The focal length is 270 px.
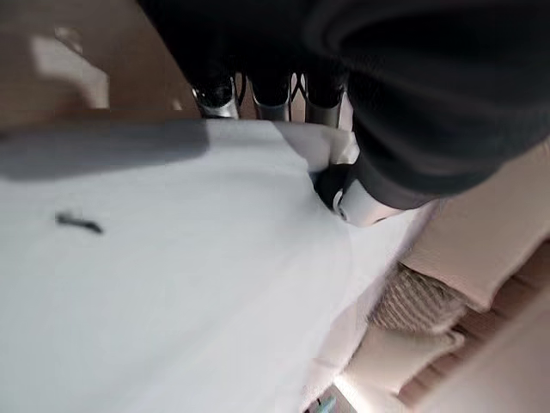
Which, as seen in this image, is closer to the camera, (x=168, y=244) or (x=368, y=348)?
(x=168, y=244)

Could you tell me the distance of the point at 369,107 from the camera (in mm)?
69

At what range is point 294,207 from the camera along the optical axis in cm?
13.7

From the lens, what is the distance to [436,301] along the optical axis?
872 millimetres

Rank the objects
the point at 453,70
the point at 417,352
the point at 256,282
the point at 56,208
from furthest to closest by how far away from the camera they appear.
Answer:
the point at 417,352, the point at 256,282, the point at 56,208, the point at 453,70

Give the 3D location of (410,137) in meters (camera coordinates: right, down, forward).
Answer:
(0.032, -0.021, 0.067)

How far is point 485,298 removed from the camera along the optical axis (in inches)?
32.37

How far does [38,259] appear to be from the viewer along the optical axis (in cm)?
7.7

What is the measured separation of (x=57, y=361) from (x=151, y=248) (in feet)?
0.14

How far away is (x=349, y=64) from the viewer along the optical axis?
0.06 meters

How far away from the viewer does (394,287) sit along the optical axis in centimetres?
89.4

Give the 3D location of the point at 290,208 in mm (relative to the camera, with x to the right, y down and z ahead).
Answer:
(5, -7, 136)

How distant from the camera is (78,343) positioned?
0.271 ft

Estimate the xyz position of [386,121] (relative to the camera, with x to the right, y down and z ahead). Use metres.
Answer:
(0.026, -0.025, 0.068)

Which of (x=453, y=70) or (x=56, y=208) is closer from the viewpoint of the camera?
(x=453, y=70)

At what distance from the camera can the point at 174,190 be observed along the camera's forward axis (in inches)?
3.94

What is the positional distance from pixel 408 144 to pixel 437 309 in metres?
0.99

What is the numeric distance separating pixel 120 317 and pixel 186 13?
0.11m

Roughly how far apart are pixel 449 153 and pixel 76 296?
4.38 inches

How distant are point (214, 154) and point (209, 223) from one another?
0.03 m

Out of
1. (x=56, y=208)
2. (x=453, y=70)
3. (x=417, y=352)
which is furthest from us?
(x=417, y=352)

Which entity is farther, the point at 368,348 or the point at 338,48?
the point at 368,348

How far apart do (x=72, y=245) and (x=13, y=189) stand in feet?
0.08
